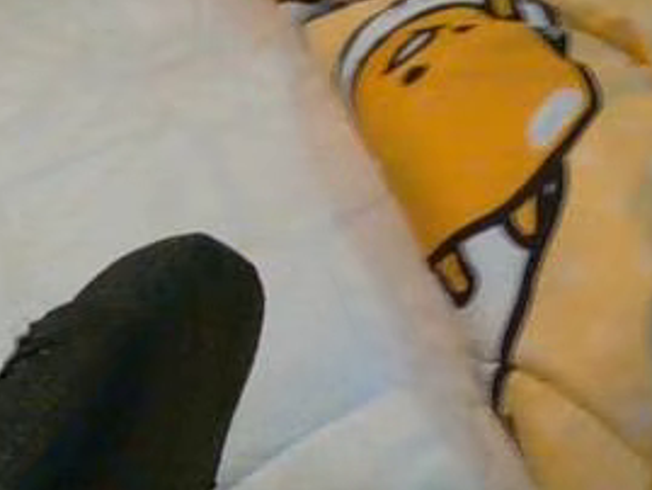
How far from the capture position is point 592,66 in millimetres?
393

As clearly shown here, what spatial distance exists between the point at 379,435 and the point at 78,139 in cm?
27.7

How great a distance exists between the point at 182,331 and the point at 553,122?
0.29 m

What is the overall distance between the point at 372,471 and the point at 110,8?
43.5cm

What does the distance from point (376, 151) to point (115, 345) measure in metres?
0.33

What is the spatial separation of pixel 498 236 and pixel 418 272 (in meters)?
0.07

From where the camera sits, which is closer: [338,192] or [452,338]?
[452,338]

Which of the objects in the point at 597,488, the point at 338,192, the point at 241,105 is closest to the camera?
the point at 597,488

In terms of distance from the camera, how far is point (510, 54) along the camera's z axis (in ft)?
1.31

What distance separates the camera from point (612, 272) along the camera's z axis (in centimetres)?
30.7

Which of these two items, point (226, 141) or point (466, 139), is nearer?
point (466, 139)

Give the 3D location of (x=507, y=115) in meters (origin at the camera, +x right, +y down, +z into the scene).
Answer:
(0.069, -0.049, 0.368)

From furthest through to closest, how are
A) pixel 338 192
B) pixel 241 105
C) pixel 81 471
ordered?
1. pixel 241 105
2. pixel 338 192
3. pixel 81 471

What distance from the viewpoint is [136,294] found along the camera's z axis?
85 millimetres

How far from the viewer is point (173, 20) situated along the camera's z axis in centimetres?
63.9

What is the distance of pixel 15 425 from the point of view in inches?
2.75

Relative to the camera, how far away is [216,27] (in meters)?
0.61

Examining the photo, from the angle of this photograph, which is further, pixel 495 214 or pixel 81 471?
pixel 495 214

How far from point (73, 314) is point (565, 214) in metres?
0.26

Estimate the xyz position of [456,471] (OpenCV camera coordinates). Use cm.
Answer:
(4.4, 7.7, 33.2)

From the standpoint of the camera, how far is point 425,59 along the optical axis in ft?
1.33

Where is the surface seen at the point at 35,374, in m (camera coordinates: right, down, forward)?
(-0.020, 0.009, 0.075)

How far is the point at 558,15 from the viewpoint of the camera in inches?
16.63
